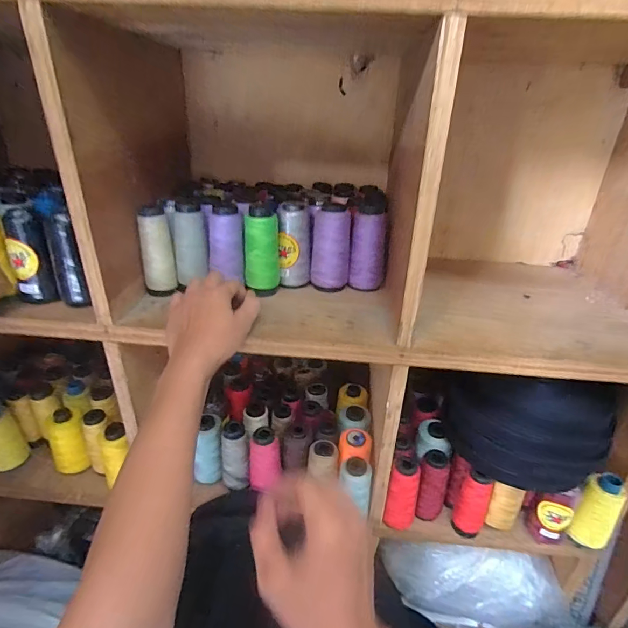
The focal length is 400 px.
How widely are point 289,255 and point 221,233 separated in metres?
0.094

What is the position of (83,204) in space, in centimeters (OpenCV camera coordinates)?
(-22.8, -10.8, 39.1)

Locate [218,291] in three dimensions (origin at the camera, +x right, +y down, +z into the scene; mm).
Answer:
(-105, -25, 437)

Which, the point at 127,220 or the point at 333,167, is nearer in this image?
the point at 127,220

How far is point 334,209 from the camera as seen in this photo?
20.39 inches

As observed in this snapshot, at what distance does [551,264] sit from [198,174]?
62.2 cm

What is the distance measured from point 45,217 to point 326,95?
427 mm

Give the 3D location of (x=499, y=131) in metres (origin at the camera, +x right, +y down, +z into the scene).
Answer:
(0.285, -0.282, 0.610)

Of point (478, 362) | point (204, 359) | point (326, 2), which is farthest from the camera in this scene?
point (478, 362)

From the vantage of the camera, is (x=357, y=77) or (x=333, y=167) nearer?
(x=357, y=77)

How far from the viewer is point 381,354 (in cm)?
44.3

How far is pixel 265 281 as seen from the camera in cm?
52.2

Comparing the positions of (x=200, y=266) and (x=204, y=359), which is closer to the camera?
(x=204, y=359)

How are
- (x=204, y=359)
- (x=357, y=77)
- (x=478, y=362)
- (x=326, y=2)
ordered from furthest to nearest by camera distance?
(x=357, y=77), (x=478, y=362), (x=204, y=359), (x=326, y=2)

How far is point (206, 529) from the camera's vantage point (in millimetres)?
576

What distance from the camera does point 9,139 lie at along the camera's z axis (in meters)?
0.680

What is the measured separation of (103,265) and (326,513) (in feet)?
1.119

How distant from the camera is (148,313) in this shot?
1.550 feet

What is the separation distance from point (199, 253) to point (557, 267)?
590mm

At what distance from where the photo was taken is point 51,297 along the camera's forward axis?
488 millimetres

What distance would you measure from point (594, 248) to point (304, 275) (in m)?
0.472

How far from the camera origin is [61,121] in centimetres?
35.4

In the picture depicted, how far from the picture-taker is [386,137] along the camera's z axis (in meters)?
0.623
